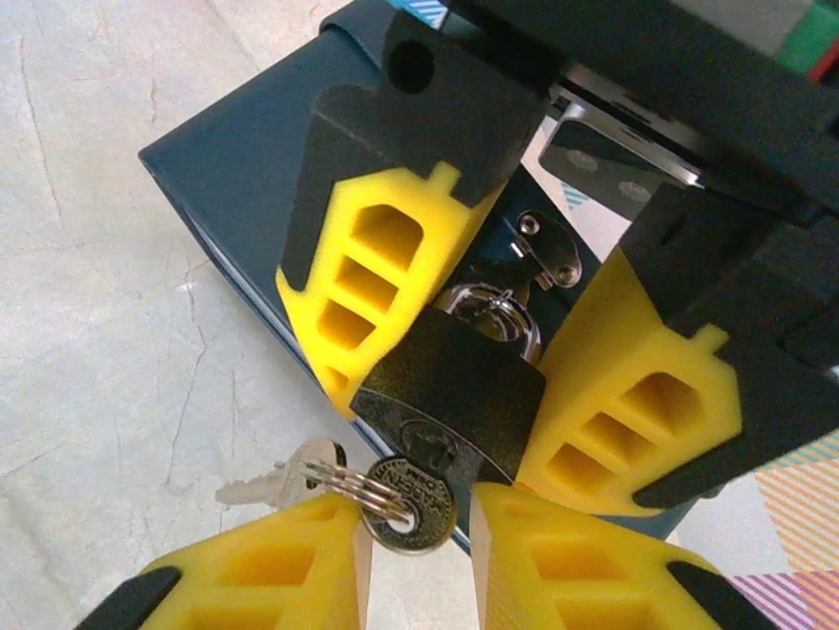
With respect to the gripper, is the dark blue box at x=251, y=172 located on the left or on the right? left
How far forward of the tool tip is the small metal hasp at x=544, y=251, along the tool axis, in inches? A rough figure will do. 2 inches
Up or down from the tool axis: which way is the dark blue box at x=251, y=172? up
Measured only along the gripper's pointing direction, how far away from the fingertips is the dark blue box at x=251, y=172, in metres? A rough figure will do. 0.06 metres
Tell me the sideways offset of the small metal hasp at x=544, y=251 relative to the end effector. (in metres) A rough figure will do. right: 0.03 metres
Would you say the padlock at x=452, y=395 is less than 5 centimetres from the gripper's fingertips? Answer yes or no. yes
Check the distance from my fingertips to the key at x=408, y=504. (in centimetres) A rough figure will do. 1 centimetre
